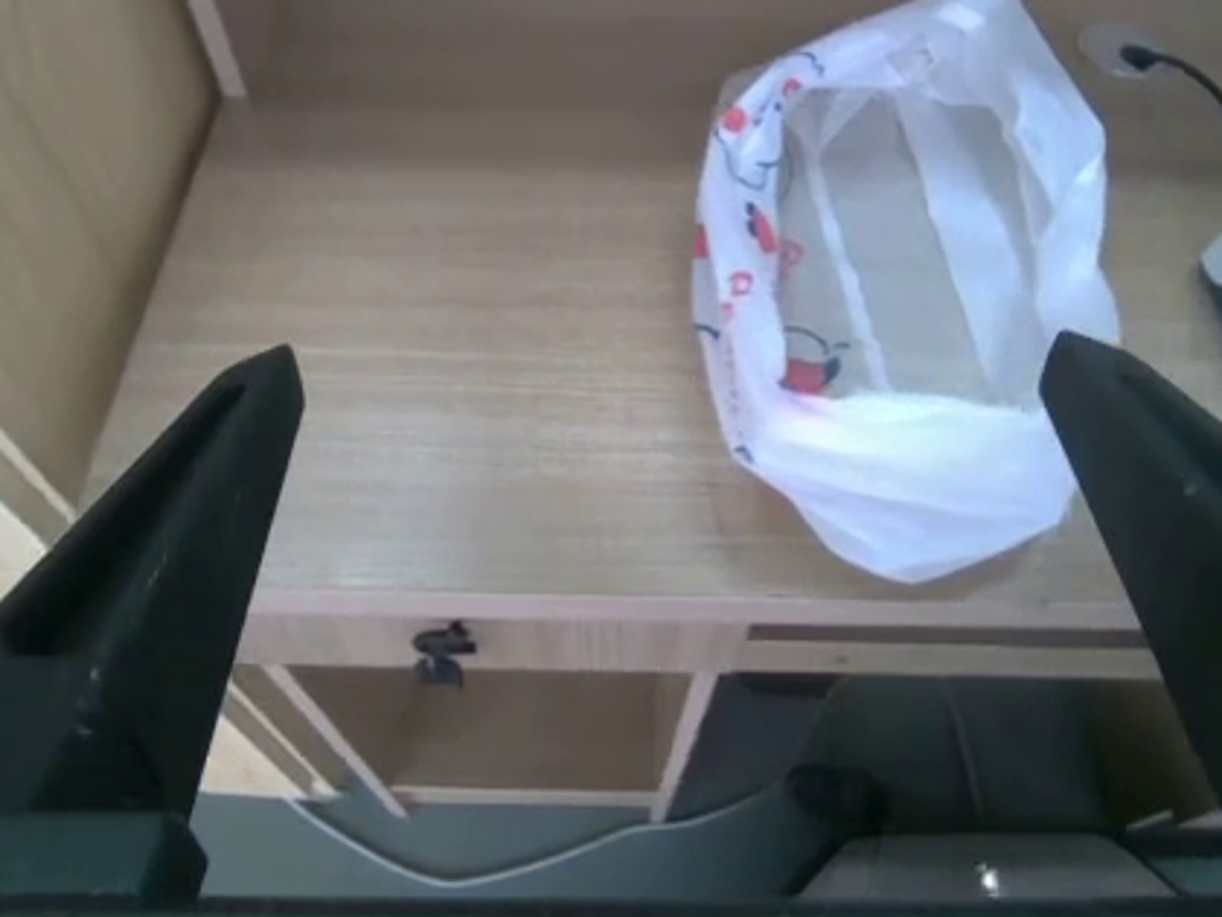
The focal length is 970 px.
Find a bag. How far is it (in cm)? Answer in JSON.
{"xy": [900, 205], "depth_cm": 55.3}
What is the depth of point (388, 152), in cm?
57.8
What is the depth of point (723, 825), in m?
1.040
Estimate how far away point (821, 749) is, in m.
1.082
